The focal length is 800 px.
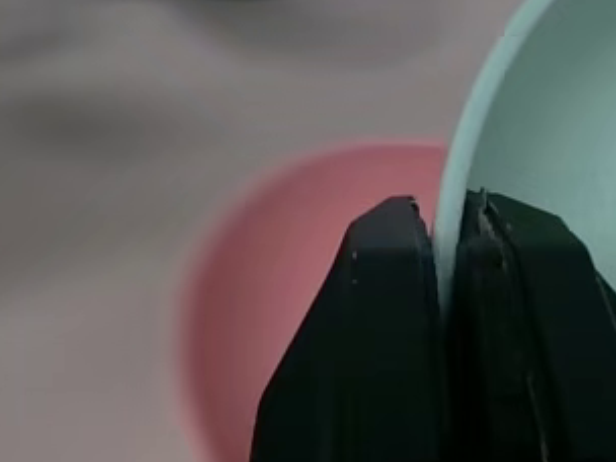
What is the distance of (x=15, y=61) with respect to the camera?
0.320 m

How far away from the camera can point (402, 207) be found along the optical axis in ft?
0.281

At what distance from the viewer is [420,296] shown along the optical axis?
0.234 ft

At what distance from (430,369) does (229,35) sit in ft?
0.994

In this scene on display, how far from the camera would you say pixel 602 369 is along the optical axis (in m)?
0.064

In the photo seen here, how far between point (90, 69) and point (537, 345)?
28.7 centimetres

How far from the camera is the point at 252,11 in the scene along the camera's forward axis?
0.362 meters

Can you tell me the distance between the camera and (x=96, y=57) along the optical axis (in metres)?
0.328

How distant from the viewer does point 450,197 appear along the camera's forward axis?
87 millimetres

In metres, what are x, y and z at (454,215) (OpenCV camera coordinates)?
(0.016, -0.002, 0.087)

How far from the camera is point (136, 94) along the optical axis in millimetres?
318

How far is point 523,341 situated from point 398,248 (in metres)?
0.015

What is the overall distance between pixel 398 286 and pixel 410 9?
335 mm

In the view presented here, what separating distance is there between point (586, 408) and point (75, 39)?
1.014 ft

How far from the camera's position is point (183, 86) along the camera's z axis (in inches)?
12.80

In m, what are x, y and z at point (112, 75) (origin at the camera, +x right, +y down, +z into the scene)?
(-0.078, -0.063, 0.322)

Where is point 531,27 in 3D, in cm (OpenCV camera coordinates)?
(2.6, -2.4, 9.0)
